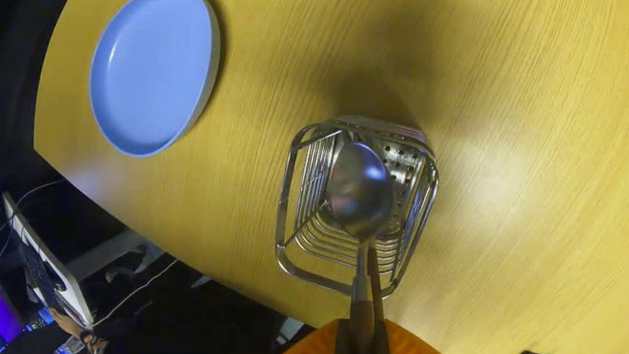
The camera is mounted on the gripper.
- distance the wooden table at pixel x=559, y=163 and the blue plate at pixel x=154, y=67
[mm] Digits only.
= 395
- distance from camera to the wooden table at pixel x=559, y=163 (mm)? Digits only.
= 189
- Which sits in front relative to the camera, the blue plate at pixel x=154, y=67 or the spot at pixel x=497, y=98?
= spot at pixel x=497, y=98
